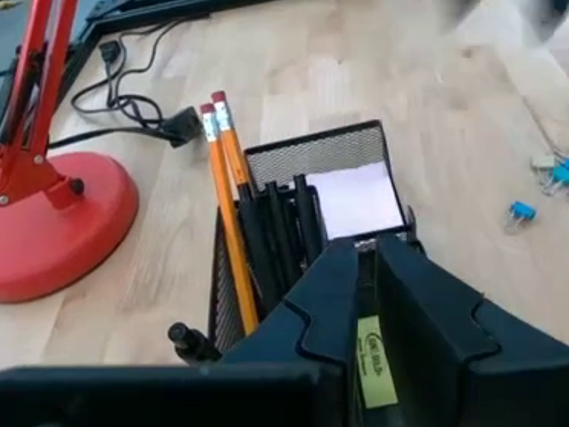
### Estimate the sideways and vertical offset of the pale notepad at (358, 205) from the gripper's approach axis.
It's 0.8 inches to the right and 3.5 inches down.

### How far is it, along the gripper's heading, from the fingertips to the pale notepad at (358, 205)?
About 8.8 inches along the axis.

